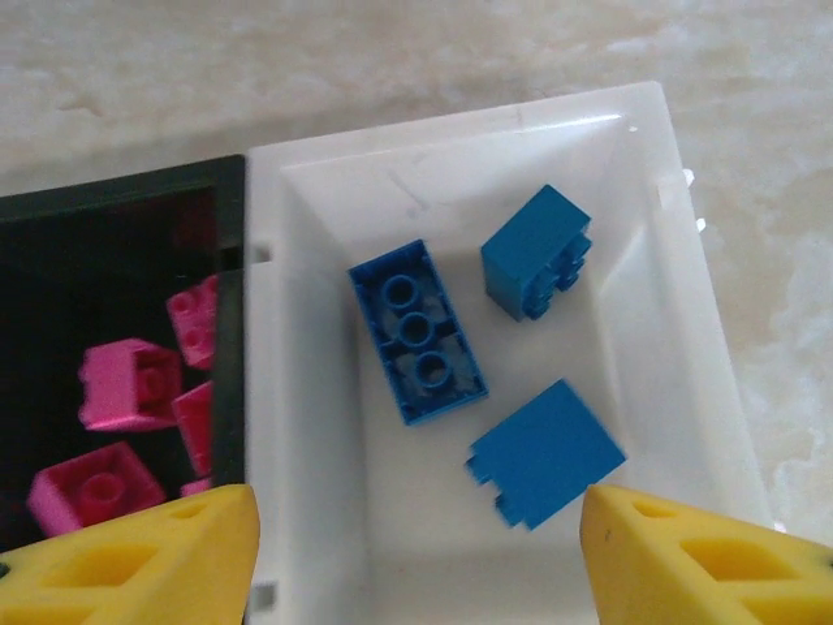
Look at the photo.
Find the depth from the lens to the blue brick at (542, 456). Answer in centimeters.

16.1 cm.

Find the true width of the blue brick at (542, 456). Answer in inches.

1.5 in.

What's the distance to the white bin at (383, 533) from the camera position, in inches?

7.6 in.

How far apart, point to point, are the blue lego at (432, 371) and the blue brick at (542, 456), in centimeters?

5.0 cm.

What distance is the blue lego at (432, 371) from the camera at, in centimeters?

19.0 cm.

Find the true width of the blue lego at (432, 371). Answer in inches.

1.2 in.

